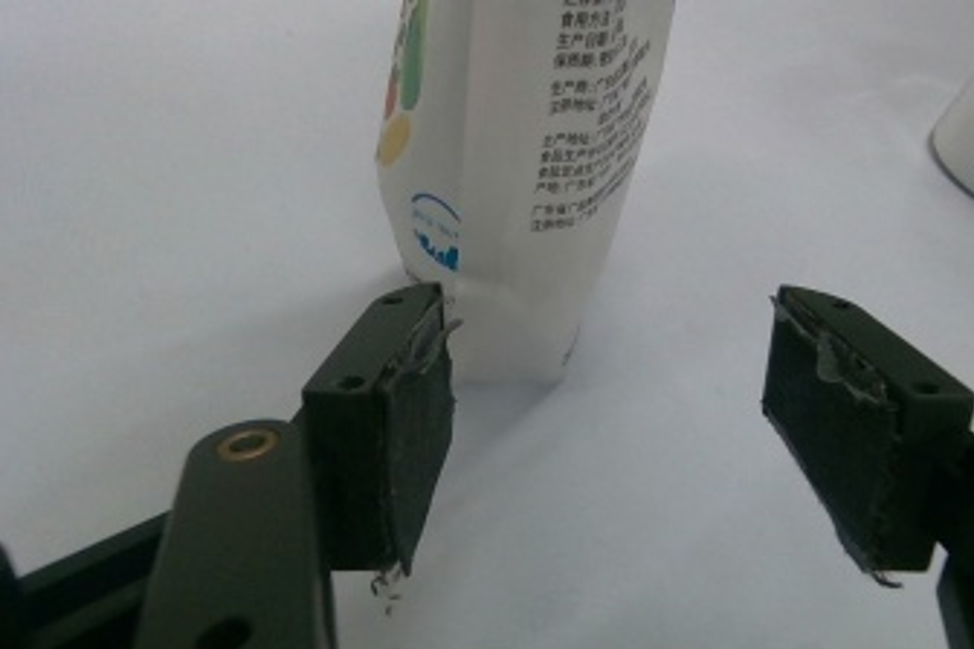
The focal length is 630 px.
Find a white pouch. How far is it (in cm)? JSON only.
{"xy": [523, 82], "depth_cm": 9.8}
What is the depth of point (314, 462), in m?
0.076
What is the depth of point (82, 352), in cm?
13.8
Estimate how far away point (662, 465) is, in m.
0.154
